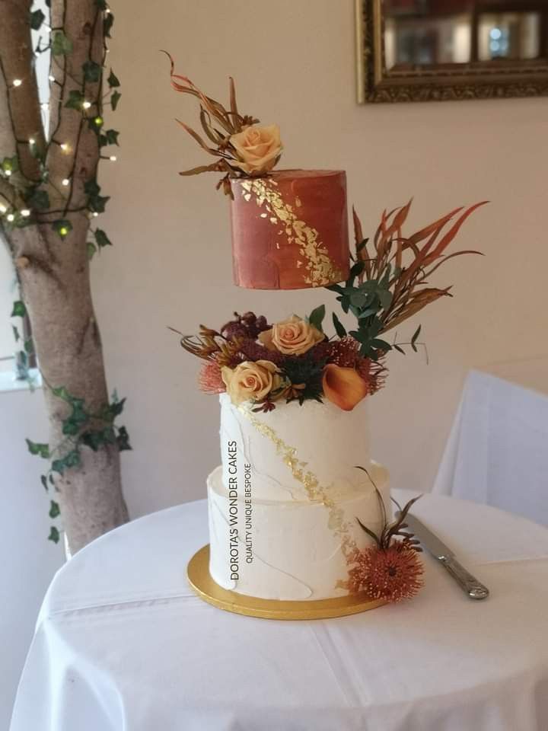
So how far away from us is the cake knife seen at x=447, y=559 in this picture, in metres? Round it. Somewhere near 1.86 metres.
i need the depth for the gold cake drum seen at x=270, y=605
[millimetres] It's about 1756 millimetres away.
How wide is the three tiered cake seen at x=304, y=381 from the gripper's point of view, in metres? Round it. Maybe 0.30 metres.
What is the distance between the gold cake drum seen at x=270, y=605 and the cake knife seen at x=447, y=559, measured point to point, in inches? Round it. It's about 11 inches.
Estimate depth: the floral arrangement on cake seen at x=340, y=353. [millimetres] About 1779 millimetres.
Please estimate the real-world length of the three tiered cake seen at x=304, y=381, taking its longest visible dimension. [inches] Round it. I'd say 29 inches.
